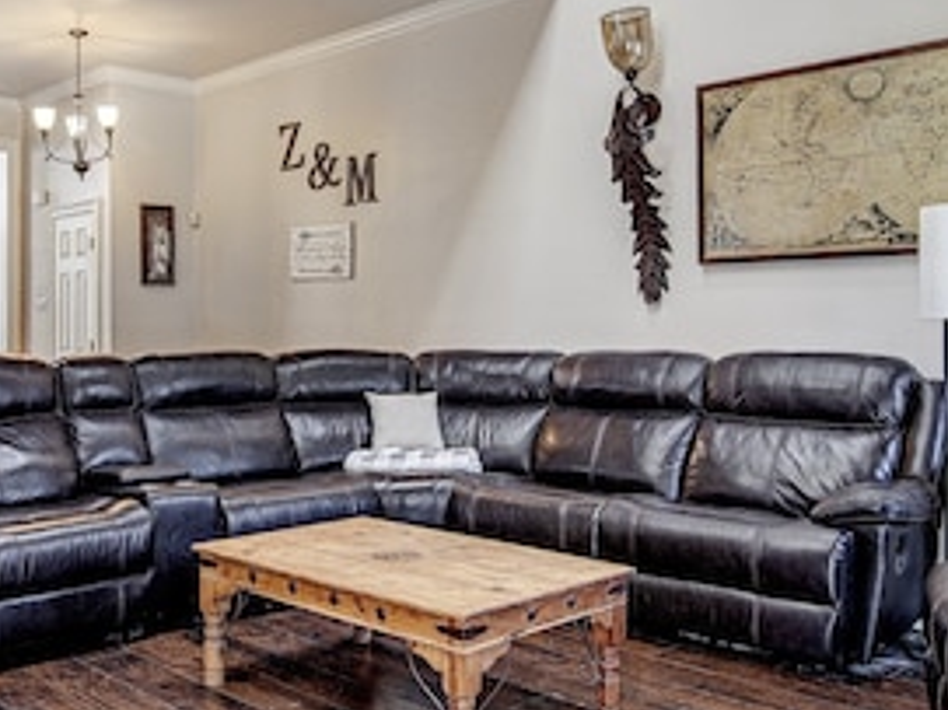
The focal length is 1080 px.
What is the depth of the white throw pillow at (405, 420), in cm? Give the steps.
Edge pixels: (369, 420), (440, 420)
Real span ≈ 34.6 cm
Span in the image = 440 − 369 = 71 px
Distance from the camera = focal length × real span ÷ span in the image = 1080 × 34.6 ÷ 71 = 526.3 cm
